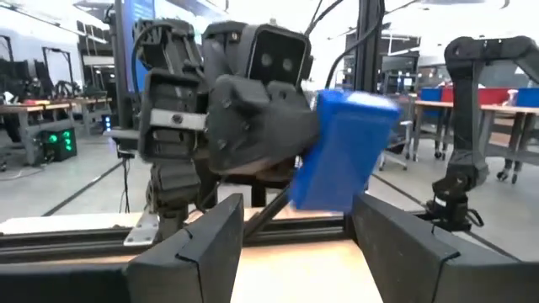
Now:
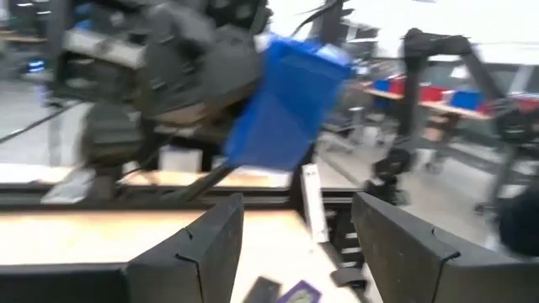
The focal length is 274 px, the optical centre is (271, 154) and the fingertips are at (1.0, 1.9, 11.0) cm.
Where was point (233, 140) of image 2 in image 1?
[296, 187]
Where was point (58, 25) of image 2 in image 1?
[146, 108]
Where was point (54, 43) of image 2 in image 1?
[142, 123]
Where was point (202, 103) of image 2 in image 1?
[265, 158]
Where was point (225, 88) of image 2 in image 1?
[285, 144]
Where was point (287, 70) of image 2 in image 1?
[342, 123]
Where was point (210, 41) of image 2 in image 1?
[266, 102]
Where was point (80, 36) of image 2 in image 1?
[158, 112]
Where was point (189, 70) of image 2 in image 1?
[246, 128]
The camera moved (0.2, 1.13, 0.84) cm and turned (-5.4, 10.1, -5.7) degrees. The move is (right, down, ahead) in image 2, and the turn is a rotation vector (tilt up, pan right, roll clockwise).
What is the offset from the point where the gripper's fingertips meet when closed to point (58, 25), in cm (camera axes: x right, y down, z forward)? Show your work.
Match in image 1: (146, 108)
Lens distortion: small
Without the rotation = (146, 108) rotated by (5.4, -10.1, 5.7) degrees = (85, 58)
Shift in y = 58 - 25 = 33 px
Pixels from centre = 58 - 154 = -96 px
Depth = (focal length * move down - pixels from centre * move ahead) / shift = (274 * 1.13 - (-96) * 0.84) / 33 = (309.62 - (-80.64)) / 33 = 390.26 / 33 = 11.8 cm
Right of the camera = (x - centre x) * depth / focal length = (58 - 271) * 11.8 / 274 = -9.2 cm
Down from the camera = (y - centre y) * depth / focal length = (25 - 154) * 11.8 / 274 = -5.6 cm
Offset = (right, down, depth) - fingertips = (-9.2, -5.6, 11.8) - (1.0, 1.9, 11.0) = (-10.2, -7.5, 0.8) cm
Between the fingers? no
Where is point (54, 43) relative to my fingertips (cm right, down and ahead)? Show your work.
Match in image 1: (142, 123)
Lens distortion: small
Without the rotation = (142, 123) rotated by (5.4, -10.1, 5.7) degrees = (79, 75)
Shift in y = 75 - 43 = 32 px
Pixels from centre = 75 - 154 = -79 px
Depth = (focal length * move down - pixels from centre * move ahead) / shift = (274 * 1.13 - (-79) * 0.84) / 32 = (309.62 - (-66.36)) / 32 = 375.98 / 32 = 11.7 cm
Right of the camera: about -9.4 cm
Down from the camera: about -4.9 cm
Offset = (right, down, depth) - fingertips = (-9.4, -4.9, 11.7) - (1.0, 1.9, 11.0) = (-10.4, -6.8, 0.7) cm
Between the fingers? no
